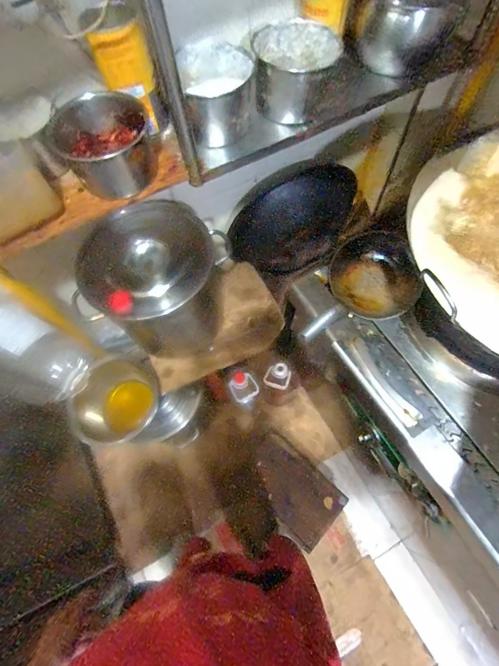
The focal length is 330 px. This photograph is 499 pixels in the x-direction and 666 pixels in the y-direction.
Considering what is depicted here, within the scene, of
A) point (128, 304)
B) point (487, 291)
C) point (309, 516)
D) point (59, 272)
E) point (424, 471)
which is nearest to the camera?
point (487, 291)

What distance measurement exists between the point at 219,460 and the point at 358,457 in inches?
22.18

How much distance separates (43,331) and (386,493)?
4.393 ft

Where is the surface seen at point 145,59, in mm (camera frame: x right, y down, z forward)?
(-187, -493, 595)

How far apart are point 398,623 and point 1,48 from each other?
178.2cm

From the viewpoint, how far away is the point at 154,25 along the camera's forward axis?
1.529ft

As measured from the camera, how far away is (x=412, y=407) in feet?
2.15

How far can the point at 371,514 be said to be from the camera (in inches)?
50.51

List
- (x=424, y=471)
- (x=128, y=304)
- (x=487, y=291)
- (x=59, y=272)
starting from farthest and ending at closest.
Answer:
(x=59, y=272)
(x=128, y=304)
(x=424, y=471)
(x=487, y=291)

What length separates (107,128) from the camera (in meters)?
0.63

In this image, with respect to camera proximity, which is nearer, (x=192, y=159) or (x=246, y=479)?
(x=192, y=159)

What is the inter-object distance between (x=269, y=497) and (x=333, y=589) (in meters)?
0.35

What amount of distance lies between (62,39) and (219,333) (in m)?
0.79

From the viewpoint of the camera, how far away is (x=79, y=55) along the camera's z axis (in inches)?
24.49

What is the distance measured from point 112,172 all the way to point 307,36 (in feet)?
1.70

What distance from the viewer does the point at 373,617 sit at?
1095 millimetres

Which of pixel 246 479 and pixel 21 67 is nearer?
pixel 21 67

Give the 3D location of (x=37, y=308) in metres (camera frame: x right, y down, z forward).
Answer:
(-0.638, -0.073, 0.990)

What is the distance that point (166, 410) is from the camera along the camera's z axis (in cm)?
113.6

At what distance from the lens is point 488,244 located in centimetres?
63.2

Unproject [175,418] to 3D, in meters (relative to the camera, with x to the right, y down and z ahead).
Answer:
(-0.254, 0.291, 1.128)

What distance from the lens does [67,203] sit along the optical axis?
64.2 cm

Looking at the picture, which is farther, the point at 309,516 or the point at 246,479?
the point at 246,479
